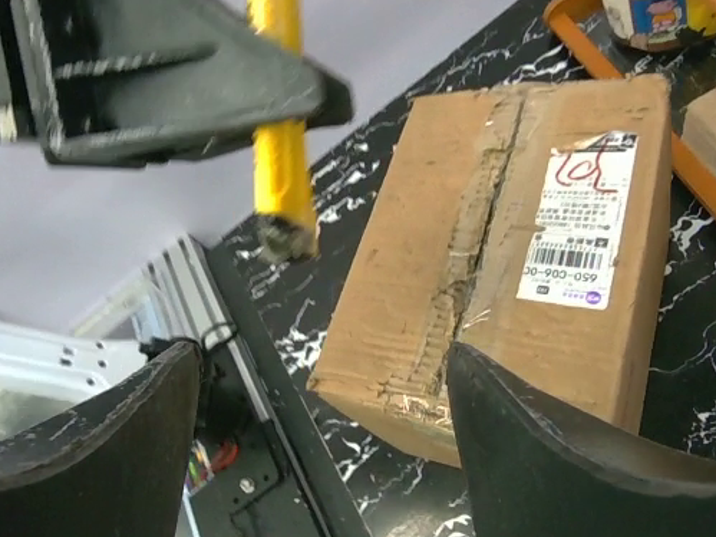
Tell me whether the label at (567,272) is left or right of the end effector. -> right
Forward distance along the approach axis, fingertips to the label at (567,272)? Report lengths in millimetres. Digits only. -> 140
